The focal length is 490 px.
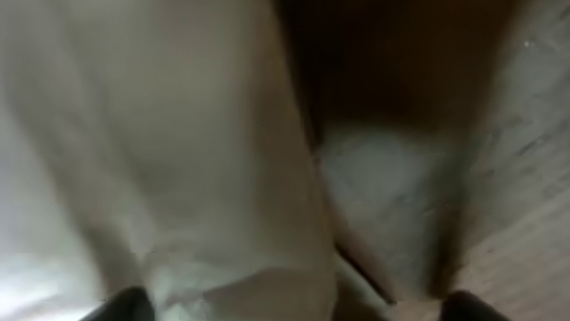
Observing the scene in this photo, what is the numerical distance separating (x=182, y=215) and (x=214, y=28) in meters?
0.038

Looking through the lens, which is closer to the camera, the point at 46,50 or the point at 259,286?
the point at 46,50

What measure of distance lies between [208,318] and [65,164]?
0.146ft

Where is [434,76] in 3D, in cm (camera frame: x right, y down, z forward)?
(2.3, -1.3, 7.4)

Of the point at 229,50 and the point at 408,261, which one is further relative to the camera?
the point at 408,261

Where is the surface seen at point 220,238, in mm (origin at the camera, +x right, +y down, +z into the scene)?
(-12, 15, 96)

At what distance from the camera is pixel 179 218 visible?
9.5cm

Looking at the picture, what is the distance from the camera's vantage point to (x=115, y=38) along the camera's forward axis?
75mm

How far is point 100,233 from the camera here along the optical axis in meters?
0.098

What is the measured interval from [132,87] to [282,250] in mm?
42

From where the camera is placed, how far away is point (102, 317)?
80 mm

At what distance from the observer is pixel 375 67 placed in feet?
0.244

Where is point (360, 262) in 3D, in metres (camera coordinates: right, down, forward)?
(0.015, 0.021, 0.101)

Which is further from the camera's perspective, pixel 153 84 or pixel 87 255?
pixel 87 255

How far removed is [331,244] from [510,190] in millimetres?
34

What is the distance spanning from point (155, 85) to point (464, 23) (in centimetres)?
4.8

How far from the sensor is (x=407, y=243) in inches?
3.78

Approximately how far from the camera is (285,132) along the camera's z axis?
8.2 centimetres

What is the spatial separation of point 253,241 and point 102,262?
3.2 centimetres

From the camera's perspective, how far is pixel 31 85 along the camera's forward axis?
0.081 metres

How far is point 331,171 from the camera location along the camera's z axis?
87 mm
